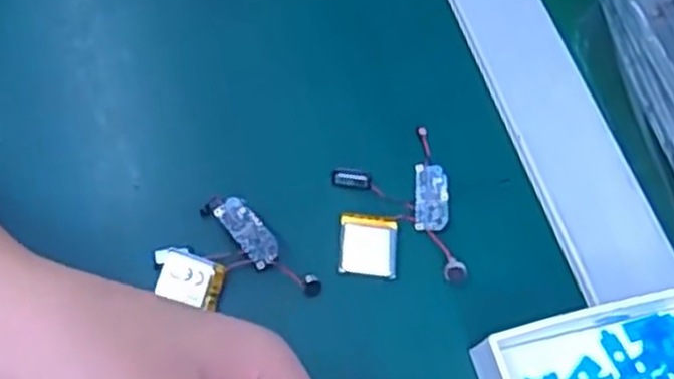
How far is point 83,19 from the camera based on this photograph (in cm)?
32.3

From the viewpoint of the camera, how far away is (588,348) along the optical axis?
303 mm

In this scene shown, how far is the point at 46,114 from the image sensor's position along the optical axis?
1.003ft

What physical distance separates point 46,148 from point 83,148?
0.015 m

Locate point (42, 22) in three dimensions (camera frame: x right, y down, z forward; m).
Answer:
(-0.132, -0.074, 0.320)

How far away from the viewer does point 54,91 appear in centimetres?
30.9

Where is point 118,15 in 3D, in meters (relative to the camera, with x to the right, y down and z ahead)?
(-0.100, -0.079, 0.332)

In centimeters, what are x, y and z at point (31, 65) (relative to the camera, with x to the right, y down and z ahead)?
(-13.2, -5.3, 31.1)

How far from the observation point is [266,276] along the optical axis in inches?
11.55

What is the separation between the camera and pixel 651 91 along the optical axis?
0.345m

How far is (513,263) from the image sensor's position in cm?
31.2

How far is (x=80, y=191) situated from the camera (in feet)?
0.966

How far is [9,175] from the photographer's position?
29.2 centimetres
